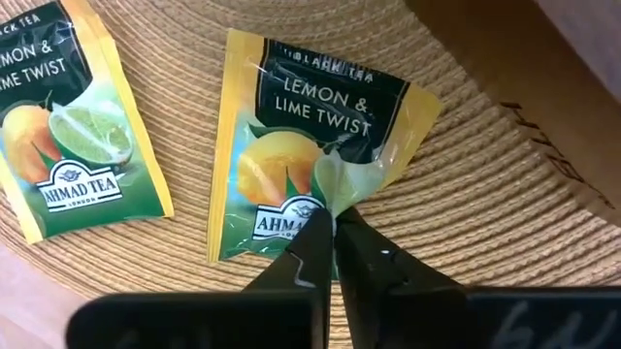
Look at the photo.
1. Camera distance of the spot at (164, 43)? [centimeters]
Roughly 9.9 cm
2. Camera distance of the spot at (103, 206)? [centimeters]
Roughly 11.2 cm
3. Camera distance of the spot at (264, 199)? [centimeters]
Roughly 10.7 cm
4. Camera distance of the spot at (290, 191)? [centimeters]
Roughly 10.5 cm
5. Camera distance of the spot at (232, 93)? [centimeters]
Roughly 10.0 cm
